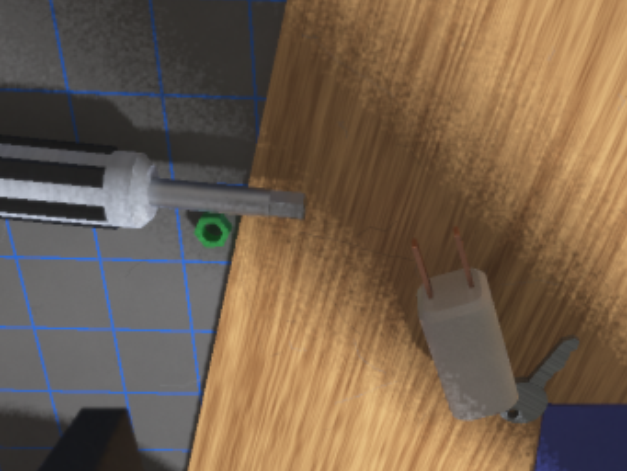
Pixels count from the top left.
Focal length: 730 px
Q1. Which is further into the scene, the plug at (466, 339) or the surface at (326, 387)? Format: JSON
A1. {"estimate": "surface at (326, 387)"}

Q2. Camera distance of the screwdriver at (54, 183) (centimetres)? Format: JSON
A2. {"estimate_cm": 20.7}

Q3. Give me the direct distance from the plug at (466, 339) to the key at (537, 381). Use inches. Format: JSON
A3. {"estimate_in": 1.9}

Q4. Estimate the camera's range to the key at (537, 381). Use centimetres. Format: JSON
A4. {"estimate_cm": 24.1}

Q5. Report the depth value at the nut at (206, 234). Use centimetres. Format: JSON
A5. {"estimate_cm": 23.3}

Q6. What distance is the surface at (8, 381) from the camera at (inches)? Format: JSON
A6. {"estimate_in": 10.5}

